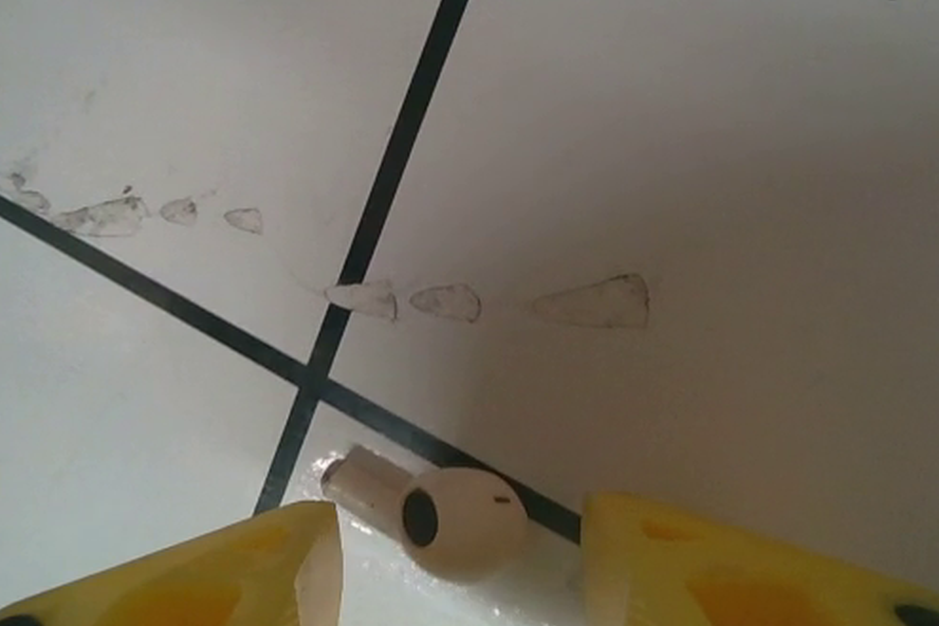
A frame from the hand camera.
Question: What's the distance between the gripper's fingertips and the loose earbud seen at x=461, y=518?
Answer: 0.2 centimetres

